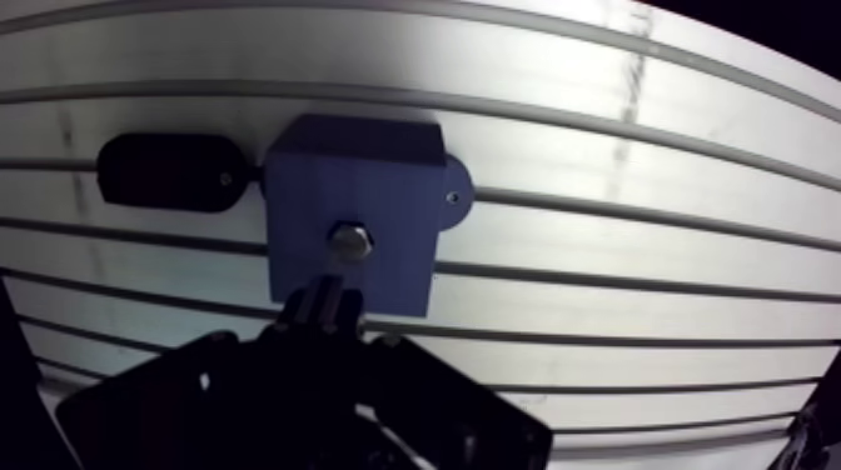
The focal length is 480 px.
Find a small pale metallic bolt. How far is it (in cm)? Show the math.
Location: (352, 244)
Endpoints: (329, 243), (372, 243)
Span in the image = 372 − 329 = 43 px
Real span ≈ 1.8 cm
Distance from the camera = focal length × real span ÷ span in the image = 480 × 1.8 ÷ 43 = 20.1 cm
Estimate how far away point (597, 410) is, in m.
0.356
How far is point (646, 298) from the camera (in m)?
0.302
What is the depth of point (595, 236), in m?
0.280
